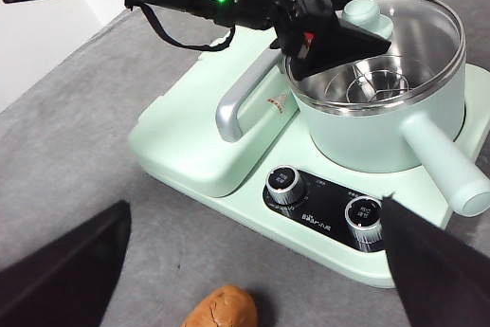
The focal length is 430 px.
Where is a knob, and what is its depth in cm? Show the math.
Position in the image: (283, 182)
Edge pixels: (276, 167), (293, 202)
Apparent size = √((293 - 276)² + (202 - 167)²) = 39 px
True size ≈ 3.7 cm
Depth = focal length × true size / apparent size = 430 × 3.7 / 39 = 40.8 cm
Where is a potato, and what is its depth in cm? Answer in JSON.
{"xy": [225, 315], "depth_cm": 36.3}
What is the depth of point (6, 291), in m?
0.076
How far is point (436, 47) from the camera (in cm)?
38.5
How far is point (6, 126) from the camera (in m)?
0.805
